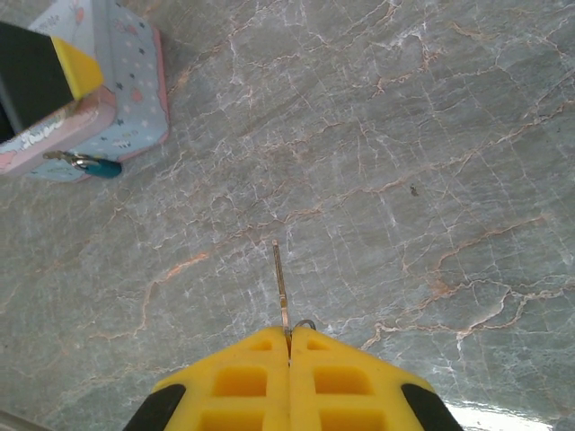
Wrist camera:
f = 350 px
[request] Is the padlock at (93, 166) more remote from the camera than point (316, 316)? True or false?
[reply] True
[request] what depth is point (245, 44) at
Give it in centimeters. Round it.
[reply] 30 centimeters
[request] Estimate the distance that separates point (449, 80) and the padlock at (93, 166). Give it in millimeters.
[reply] 319 millimeters
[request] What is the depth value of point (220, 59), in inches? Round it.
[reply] 12 inches
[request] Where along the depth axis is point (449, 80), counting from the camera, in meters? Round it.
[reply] 0.22 meters
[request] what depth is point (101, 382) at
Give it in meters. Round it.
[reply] 0.36 meters
